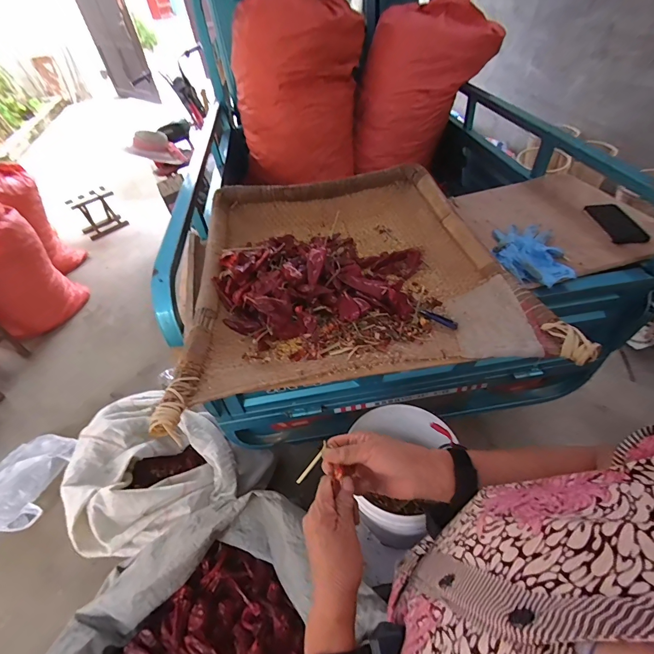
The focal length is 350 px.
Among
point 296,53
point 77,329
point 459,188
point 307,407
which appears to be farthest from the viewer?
point 77,329

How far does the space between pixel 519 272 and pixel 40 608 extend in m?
1.84

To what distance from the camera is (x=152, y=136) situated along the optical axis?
7.002 feet

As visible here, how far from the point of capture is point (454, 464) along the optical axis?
39.8 centimetres

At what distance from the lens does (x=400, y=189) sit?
3.249 feet

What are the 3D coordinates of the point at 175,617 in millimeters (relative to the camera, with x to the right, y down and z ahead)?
(-315, 604, 735)

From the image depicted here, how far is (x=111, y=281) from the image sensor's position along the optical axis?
2372 millimetres

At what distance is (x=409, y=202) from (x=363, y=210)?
0.417 feet

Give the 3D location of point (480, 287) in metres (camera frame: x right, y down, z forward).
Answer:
(0.319, -0.083, 0.734)

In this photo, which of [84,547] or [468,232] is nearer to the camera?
[468,232]

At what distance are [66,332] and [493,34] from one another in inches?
106.22

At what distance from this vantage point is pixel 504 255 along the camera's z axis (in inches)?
32.57

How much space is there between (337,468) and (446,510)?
0.14m

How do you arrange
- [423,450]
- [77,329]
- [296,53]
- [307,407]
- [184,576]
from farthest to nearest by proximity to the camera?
1. [77,329]
2. [296,53]
3. [307,407]
4. [184,576]
5. [423,450]

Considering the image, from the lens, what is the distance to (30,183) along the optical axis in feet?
7.13

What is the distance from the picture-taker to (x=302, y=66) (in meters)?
1.32

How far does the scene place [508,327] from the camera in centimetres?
63.4

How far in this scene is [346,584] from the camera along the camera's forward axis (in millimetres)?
338

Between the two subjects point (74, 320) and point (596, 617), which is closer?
point (596, 617)

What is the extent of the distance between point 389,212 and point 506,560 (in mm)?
891

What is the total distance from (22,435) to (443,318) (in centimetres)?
203.1

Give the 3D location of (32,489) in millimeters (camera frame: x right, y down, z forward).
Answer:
(-1189, 656, 1424)

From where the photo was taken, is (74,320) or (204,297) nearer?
(204,297)
